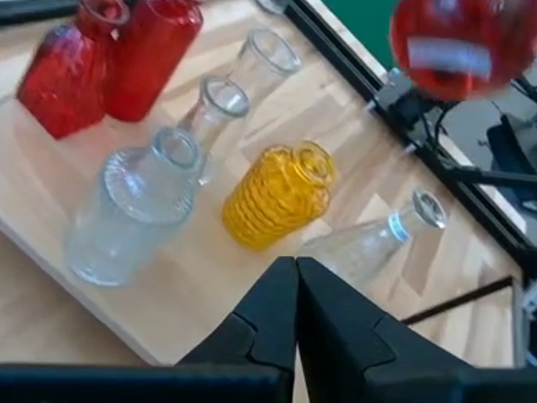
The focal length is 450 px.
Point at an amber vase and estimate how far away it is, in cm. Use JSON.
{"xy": [280, 195], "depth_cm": 35.6}
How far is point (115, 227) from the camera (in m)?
0.263
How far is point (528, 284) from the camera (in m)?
0.800
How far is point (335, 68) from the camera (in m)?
0.833
